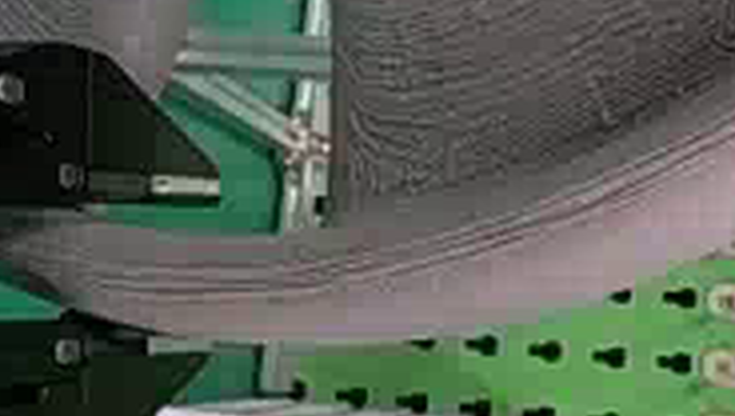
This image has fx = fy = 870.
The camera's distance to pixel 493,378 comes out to 0.656 m.
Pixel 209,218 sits 0.636 m from the camera.
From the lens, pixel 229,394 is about 0.671 m away.
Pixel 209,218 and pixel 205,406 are 0.129 m apart.
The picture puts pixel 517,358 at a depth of 0.653 m.
